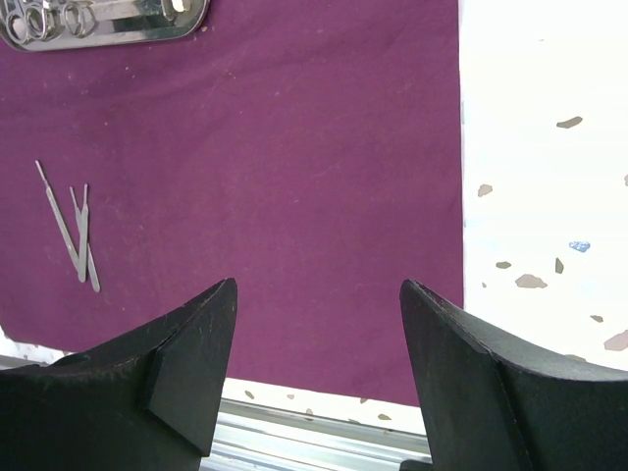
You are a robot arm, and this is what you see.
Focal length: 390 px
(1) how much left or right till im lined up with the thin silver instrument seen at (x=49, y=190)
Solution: left by 0.305 m
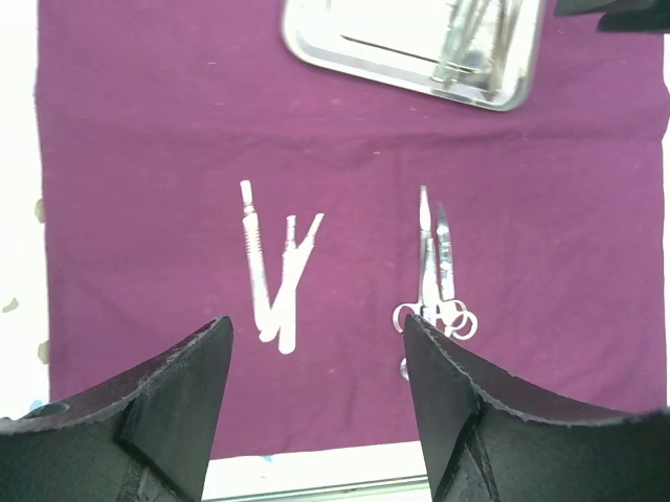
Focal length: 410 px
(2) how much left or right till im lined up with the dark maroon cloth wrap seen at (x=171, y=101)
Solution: left by 0.139 m
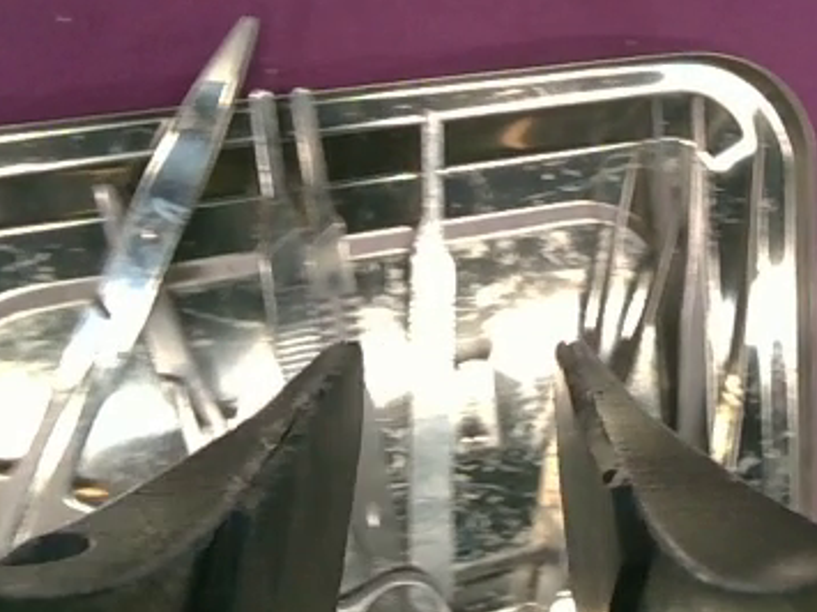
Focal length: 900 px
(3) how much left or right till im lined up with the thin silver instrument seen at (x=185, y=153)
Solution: left by 0.060 m
